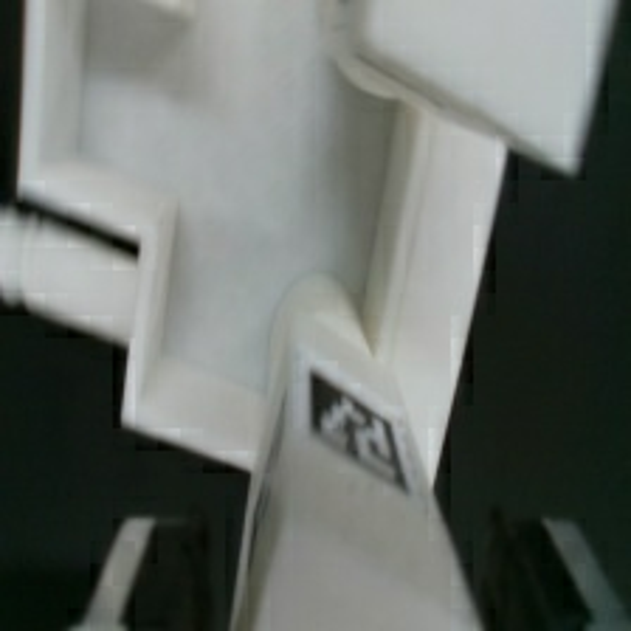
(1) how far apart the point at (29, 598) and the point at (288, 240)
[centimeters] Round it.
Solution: 12 centimeters
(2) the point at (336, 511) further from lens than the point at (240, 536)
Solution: no
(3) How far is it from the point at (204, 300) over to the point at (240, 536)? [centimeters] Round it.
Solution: 5 centimeters
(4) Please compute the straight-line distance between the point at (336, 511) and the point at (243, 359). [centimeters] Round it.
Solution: 9 centimeters
